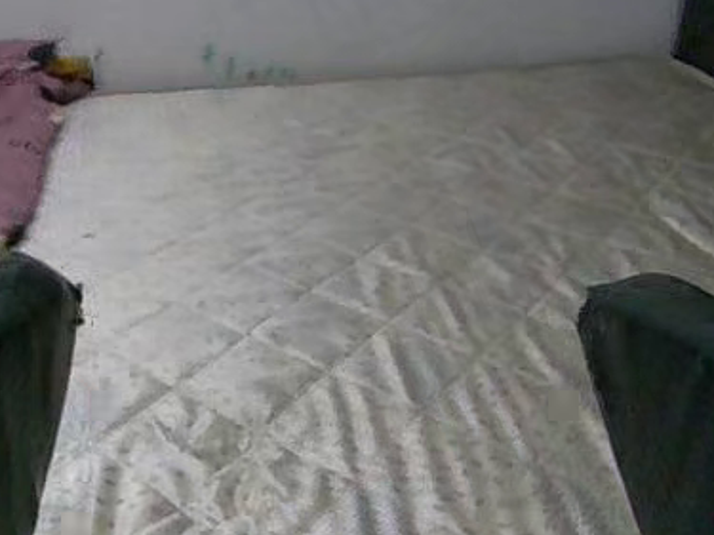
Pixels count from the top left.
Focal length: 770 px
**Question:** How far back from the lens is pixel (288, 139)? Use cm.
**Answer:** About 115.5 centimetres.

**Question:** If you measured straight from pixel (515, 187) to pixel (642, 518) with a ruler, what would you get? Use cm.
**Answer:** About 95.8 centimetres.

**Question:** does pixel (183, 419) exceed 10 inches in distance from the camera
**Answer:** Yes.

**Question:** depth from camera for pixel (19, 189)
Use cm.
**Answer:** About 96.8 centimetres.

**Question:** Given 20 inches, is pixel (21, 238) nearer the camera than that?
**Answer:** No.

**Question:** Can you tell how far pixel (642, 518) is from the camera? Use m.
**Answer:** About 0.096 metres.

